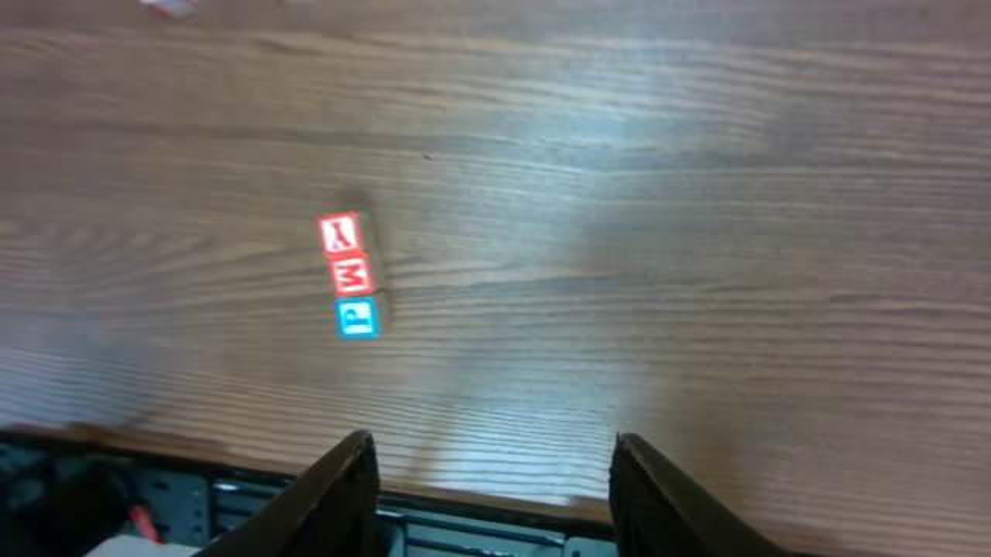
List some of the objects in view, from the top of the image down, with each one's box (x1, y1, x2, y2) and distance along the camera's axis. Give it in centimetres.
1. red letter block: [321, 212, 364, 258]; 36.9 cm
2. red letter block: [330, 254, 376, 297]; 37.3 cm
3. blue letter block: [336, 297, 379, 339]; 37.8 cm

